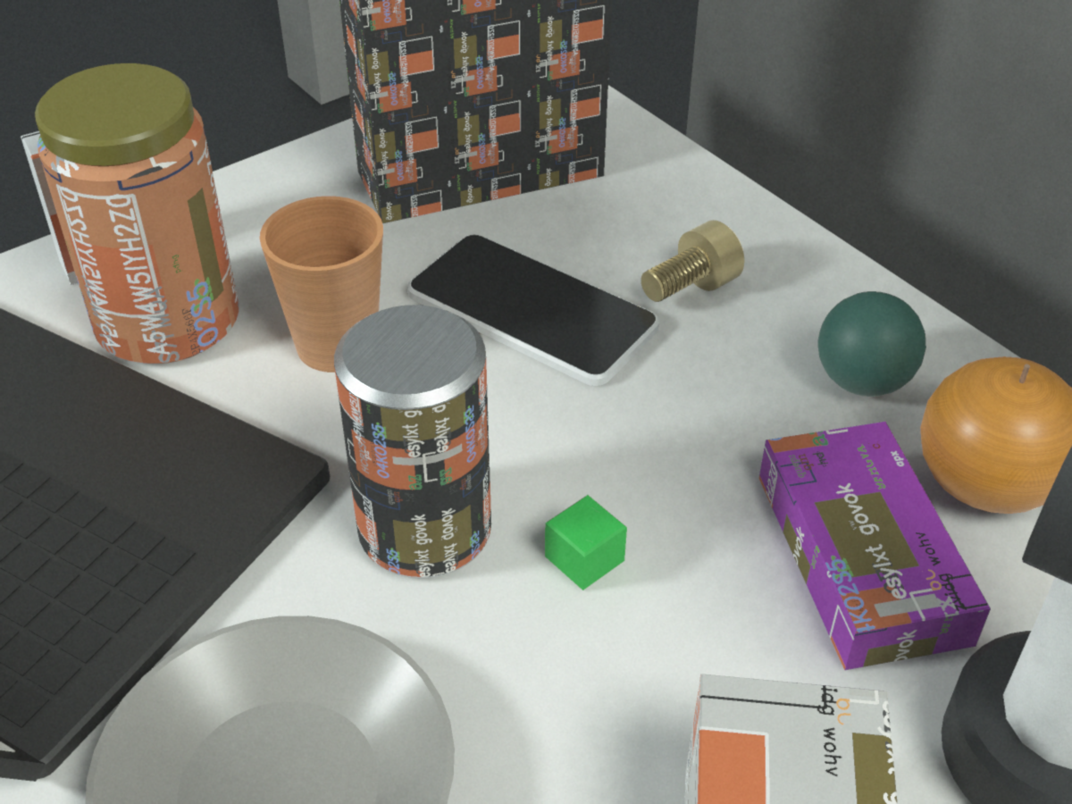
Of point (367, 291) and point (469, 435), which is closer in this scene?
point (469, 435)

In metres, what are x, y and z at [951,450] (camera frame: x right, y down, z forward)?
(0.199, 0.023, 0.641)

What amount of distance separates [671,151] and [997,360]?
0.32 metres

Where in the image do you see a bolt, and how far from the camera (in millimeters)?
(697, 262), 776 millimeters

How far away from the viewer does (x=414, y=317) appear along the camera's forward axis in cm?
59.3

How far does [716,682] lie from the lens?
51.4 cm

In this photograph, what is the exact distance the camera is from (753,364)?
29.60 inches

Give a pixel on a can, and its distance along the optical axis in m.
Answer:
(416, 438), 0.571 m

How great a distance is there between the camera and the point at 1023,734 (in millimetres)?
537

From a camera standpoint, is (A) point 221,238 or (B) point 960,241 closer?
(A) point 221,238

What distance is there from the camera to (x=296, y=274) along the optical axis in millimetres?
687

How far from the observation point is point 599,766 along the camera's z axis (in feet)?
1.87

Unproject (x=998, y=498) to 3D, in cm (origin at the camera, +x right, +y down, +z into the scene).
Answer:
(22.1, 4.6, 63.8)

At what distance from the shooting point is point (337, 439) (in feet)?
2.33

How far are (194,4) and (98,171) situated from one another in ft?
7.33

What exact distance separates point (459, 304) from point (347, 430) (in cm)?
20.3

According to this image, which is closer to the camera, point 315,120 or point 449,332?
point 449,332

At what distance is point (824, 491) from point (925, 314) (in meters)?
0.19

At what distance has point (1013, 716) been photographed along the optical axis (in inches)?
21.32
